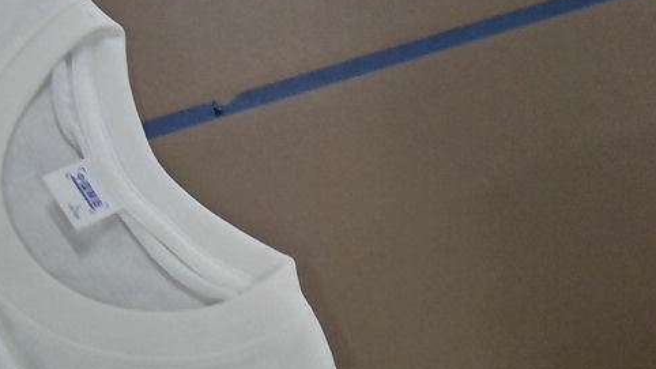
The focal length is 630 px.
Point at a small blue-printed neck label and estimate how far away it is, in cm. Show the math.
Pixel: (74, 185)
Edge pixels: (60, 206), (98, 182)
Size in the image = √((98 − 60)² + (206 − 182)²) = 45 px
True size ≈ 2.1 cm
Distance = focal length × true size ÷ size in the image = 630 × 2.1 ÷ 45 = 29.4 cm
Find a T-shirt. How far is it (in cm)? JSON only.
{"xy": [68, 362], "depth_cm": 27.1}
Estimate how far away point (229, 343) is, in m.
0.276
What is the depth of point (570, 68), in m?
0.333
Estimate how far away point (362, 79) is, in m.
0.325
